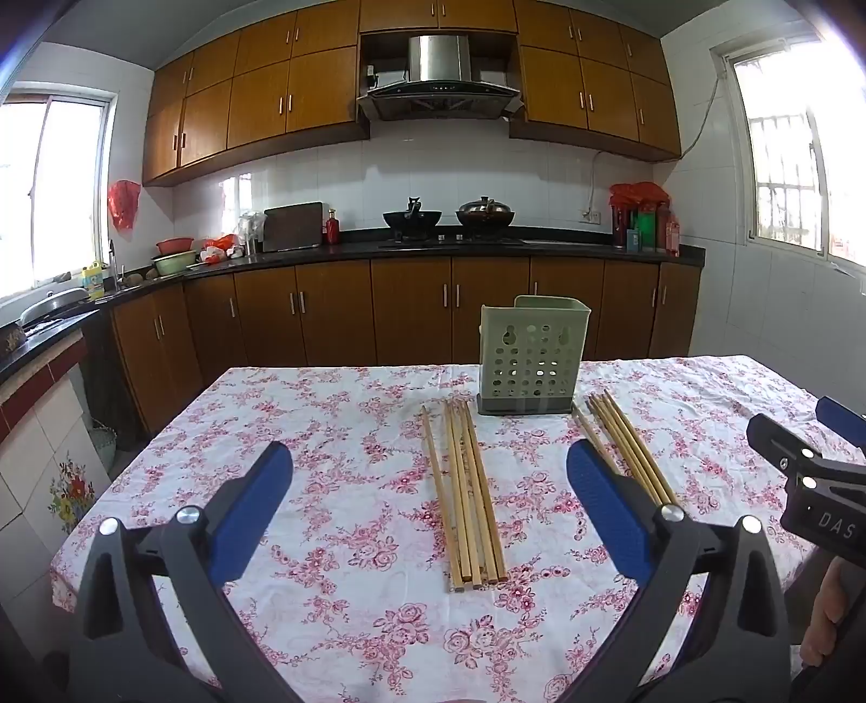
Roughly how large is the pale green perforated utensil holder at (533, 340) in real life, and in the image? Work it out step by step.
Physical size: about 15.7 cm
Opposite edges: (531, 413), (536, 296)
Size in the image = sqrt((536 - 531)^2 + (413 - 296)^2) = 117 px
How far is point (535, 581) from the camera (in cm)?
19.5
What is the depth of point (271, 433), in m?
0.378
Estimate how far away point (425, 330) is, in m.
1.623
